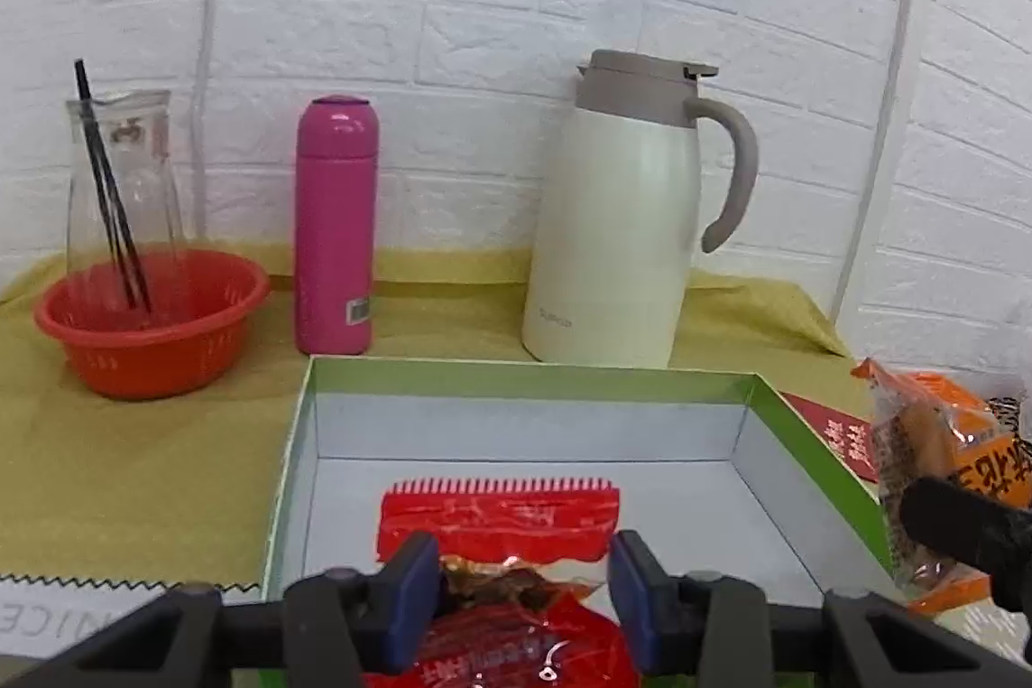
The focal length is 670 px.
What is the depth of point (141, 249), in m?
0.41
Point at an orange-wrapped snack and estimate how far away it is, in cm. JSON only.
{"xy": [931, 428], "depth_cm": 16.7}
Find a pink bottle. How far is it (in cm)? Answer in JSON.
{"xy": [339, 126], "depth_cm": 44.3}
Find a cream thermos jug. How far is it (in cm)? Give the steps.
Location: (620, 188)
Edges: (542, 199), (734, 230)
Size in pixels = √((734 − 542)² + (230 − 199)²) = 194 px
True size ≈ 15.4 cm
Distance from the camera = focal length × true size ÷ size in pixels = 670 × 15.4 ÷ 194 = 53.2 cm
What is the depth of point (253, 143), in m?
0.51
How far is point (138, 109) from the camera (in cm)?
35.5
